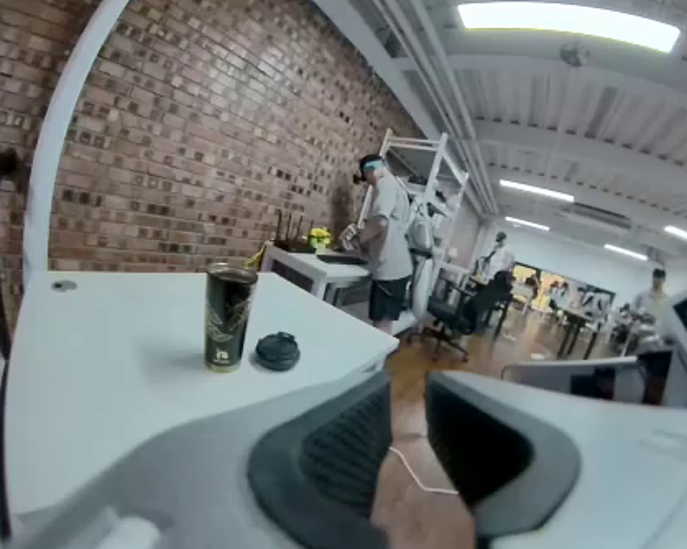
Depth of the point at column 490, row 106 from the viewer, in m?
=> 2.23
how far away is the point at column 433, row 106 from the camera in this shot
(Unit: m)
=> 2.41
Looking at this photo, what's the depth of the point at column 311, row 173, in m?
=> 1.71
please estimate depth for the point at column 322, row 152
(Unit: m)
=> 1.70
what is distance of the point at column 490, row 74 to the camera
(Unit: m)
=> 1.74
